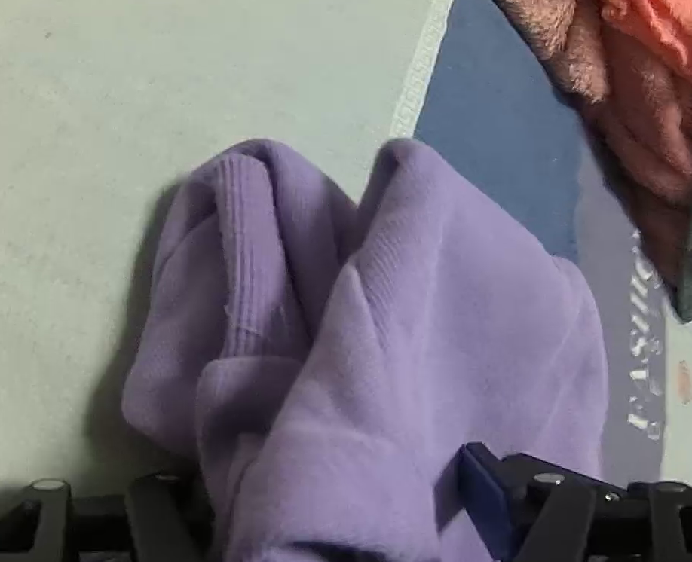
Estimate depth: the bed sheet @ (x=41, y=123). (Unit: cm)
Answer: 12.8 cm
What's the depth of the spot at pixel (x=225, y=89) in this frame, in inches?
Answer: 6.5 in
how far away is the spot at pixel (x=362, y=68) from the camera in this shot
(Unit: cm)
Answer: 20.7 cm
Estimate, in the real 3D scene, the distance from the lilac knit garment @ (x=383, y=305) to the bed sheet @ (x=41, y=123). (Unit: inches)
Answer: 4.1 in
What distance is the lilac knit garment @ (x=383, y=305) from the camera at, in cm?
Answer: 10.5 cm
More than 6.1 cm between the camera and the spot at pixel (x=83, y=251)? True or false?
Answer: true
